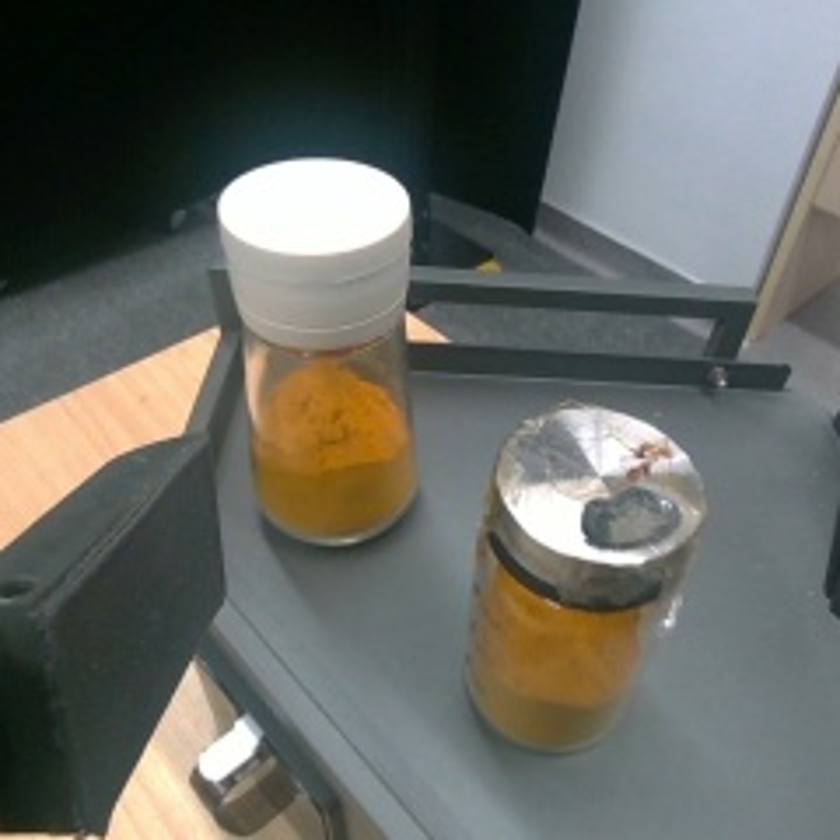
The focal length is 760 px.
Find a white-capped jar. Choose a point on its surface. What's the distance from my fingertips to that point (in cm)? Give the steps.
Where the fingertips would meet: at (521, 465), depth ≈ 11.2 cm
White-capped jar: at (320, 351), depth ≈ 23.6 cm
Ahead = object depth − fingertip depth = 23.6 − 11.2 = 12.4 cm
Right of the fingertips ≈ -5.2 cm
Down from the fingertips ≈ -2.8 cm
Distance = √(ahead² + right² + down²) = √(12.4² + (-5.2)² + (-2.8)²) = 13.7 cm
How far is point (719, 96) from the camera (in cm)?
168.3
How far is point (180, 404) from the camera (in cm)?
53.5
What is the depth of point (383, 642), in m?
0.28
